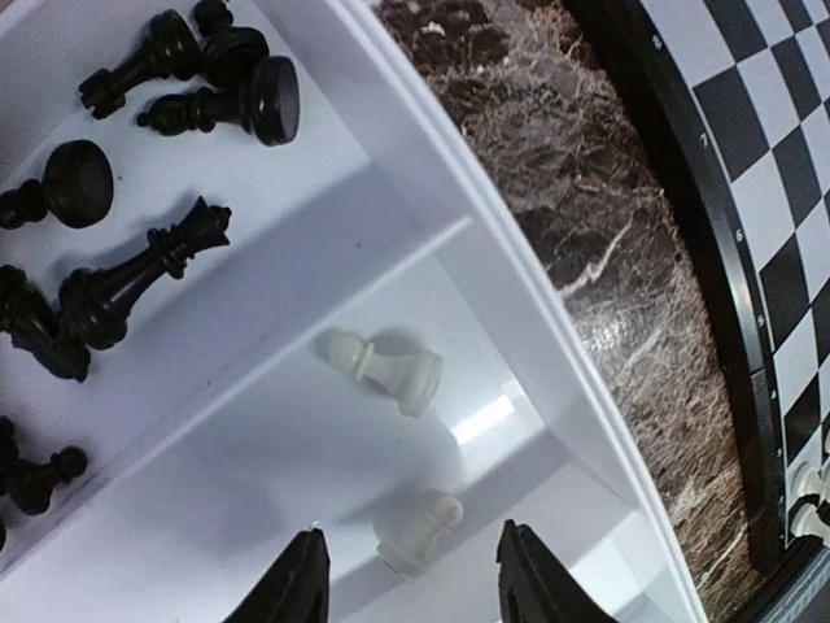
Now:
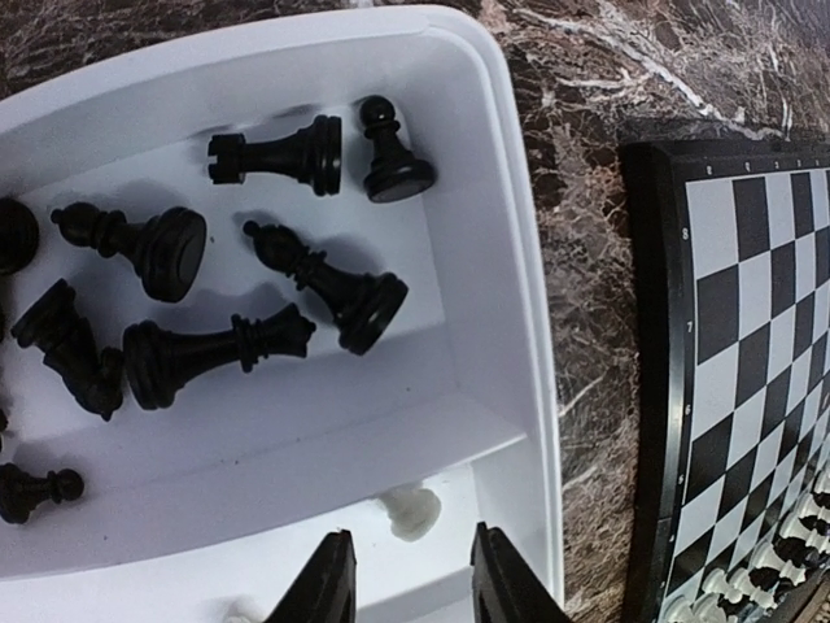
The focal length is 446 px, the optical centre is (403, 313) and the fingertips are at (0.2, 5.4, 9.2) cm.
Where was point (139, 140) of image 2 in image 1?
[39, 129]
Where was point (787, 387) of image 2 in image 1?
out of view
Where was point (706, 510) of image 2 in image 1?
[802, 354]
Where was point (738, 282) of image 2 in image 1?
[744, 85]
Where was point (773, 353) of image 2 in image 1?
[817, 160]
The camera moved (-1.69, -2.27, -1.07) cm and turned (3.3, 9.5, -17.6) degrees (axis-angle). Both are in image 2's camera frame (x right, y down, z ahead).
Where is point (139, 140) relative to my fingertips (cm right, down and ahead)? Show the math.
Same point in image 1: (39, 129)
Lens distortion: too large to triangulate
Estimated depth ~ 7.6 cm
Right of the camera ~ -5.5 cm
Down from the camera ~ -3.6 cm
Offset = (right, down, depth) - fingertips = (-5.5, -3.6, 7.6) - (0.2, 5.4, 9.2) = (-5.7, -9.0, -1.6) cm
If I closed now, would that point be between the fingertips? no
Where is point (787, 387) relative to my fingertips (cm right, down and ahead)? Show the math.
Same point in image 1: out of view, so can't triangulate
Estimated depth ~ 16.9 cm
Right of the camera ~ 20.0 cm
Down from the camera ~ 3.8 cm
Offset = (right, down, depth) - fingertips = (20.0, 3.8, 16.9) - (0.2, 5.4, 9.2) = (19.8, -1.6, 7.7) cm
If I closed now, would that point be between the fingertips? no
